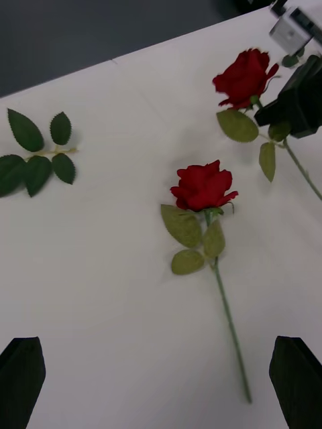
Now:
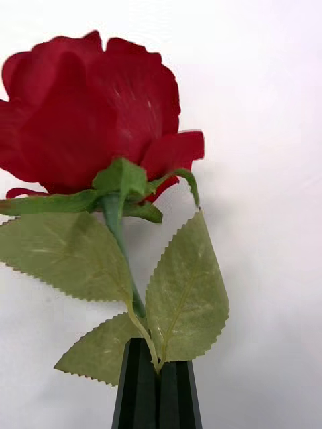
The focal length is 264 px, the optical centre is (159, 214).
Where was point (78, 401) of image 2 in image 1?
[202, 276]
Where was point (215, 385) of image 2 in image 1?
[244, 266]
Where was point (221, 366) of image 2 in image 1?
[244, 259]
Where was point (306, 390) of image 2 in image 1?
[273, 264]
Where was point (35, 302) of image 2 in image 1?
[178, 246]
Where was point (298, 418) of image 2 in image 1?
[272, 272]
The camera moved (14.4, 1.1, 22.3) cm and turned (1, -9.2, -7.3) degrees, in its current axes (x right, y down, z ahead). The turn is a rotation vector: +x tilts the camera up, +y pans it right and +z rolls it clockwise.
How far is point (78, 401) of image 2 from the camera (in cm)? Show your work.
Same point in image 1: (202, 276)
Lens distortion: too large to triangulate
Estimated depth ~ 12.6 cm
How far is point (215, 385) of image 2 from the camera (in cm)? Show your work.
Same point in image 1: (244, 266)
Lens distortion: small
With the camera's turn undone = (244, 266) rotated by (-1, 9.2, 7.3) degrees = (286, 288)
Disparity in y = 288 - 385 = -97 px
Pixels from centre = 288 - 214 = 74 px
Depth = (focal length * move down - pixels from centre * move ahead) / disparity = (264 * 1.1 - 74 * 22.3) / (-97) = (290.4 - 1650.2) / (-97) = -1359.8 / (-97) = 14.0 cm
